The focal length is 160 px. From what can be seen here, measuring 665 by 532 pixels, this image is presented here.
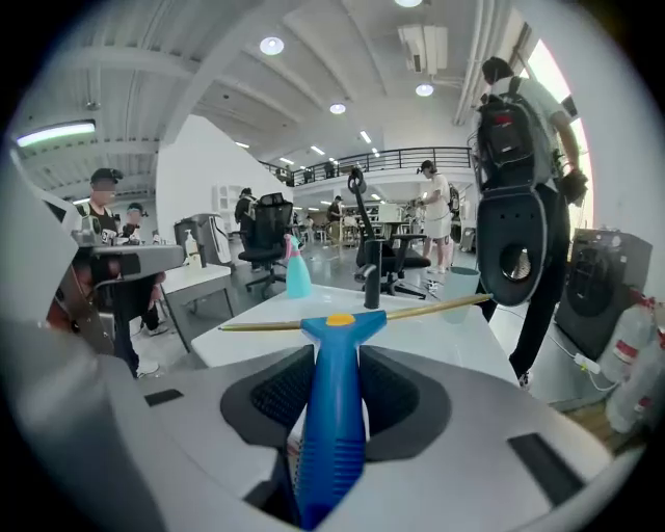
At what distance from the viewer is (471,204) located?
15.121ft

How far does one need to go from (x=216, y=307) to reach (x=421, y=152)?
7580mm

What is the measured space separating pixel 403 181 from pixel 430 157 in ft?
4.855

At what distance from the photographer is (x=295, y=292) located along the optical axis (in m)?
0.514

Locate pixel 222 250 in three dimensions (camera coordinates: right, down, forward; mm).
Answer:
(-1968, -303, 2401)

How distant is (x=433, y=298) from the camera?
60.13 inches

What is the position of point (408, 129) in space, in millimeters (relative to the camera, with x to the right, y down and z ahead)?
(2906, -5497, 4658)

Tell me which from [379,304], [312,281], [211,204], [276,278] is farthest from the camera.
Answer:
[211,204]

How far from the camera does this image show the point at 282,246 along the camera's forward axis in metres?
2.032

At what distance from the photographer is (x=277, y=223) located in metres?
1.972

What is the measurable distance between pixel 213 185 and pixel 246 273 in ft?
7.791

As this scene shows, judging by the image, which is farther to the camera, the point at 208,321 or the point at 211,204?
the point at 211,204

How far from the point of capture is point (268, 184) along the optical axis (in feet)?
15.368

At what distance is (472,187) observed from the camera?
4377 mm

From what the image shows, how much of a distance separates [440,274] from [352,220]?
422.0cm

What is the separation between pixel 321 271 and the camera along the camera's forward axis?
271.2 centimetres

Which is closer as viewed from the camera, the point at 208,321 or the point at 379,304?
the point at 379,304
